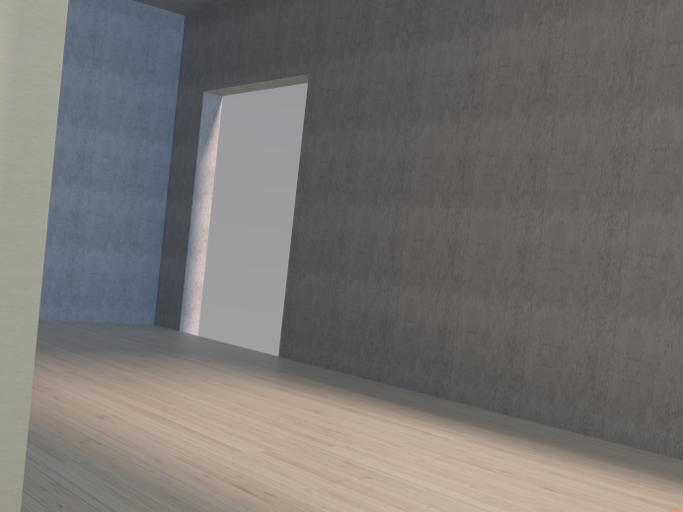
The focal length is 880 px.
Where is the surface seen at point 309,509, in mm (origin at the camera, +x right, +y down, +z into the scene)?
(-92, 733, 2497)

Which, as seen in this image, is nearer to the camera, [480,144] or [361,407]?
[361,407]

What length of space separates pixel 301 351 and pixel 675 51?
3099mm

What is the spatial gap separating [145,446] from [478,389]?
2407 millimetres

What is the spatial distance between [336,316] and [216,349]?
3.32ft

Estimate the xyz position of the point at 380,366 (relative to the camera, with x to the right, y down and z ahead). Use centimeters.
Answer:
(25, 70, 555)

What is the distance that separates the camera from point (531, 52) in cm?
490

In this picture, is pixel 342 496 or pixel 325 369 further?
pixel 325 369

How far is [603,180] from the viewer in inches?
177

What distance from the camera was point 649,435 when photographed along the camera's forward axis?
4159 mm

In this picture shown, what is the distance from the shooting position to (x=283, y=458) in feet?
10.2

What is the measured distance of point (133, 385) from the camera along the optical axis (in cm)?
432

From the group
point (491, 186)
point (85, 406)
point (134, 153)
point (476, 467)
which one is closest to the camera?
point (476, 467)

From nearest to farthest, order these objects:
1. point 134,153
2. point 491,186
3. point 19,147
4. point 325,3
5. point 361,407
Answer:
1. point 19,147
2. point 361,407
3. point 491,186
4. point 325,3
5. point 134,153

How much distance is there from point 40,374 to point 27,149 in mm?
2896

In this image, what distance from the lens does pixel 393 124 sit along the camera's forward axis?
5664 mm

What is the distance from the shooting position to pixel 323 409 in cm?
425

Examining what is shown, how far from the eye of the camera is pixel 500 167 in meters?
4.98

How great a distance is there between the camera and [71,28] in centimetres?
713

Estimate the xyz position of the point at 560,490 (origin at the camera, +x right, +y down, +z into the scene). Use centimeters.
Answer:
(77, 83, 313)

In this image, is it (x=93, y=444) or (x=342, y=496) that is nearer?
(x=342, y=496)

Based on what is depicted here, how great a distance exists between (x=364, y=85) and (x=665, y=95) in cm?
216

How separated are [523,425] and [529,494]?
151 cm
